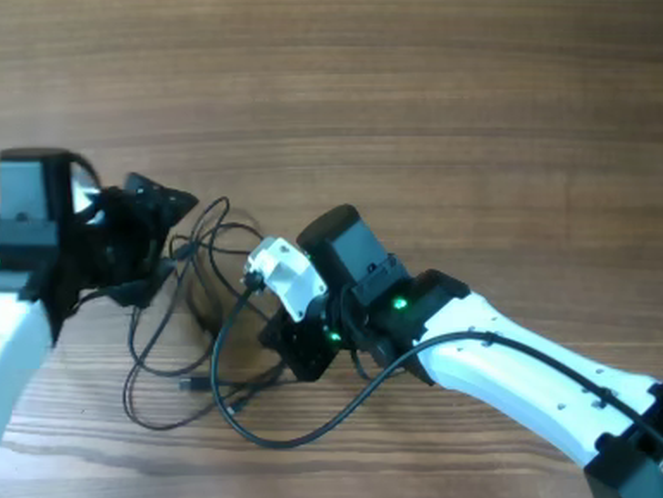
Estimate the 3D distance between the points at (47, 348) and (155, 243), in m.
0.169
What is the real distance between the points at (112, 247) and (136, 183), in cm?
7.5
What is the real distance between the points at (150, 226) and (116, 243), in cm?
3.4
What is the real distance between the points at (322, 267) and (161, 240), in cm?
15.8
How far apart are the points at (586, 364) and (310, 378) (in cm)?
30.3
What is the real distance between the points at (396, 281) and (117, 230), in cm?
25.6
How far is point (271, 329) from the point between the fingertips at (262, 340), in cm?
5.2
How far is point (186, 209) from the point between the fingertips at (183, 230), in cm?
7.1
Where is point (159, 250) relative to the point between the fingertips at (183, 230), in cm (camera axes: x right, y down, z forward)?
-1.2, 2.6, -8.2
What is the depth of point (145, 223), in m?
0.708
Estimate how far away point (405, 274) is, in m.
0.665
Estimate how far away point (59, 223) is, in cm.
64.3
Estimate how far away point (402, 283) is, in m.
0.665
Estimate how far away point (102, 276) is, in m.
0.696
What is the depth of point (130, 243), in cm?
71.7
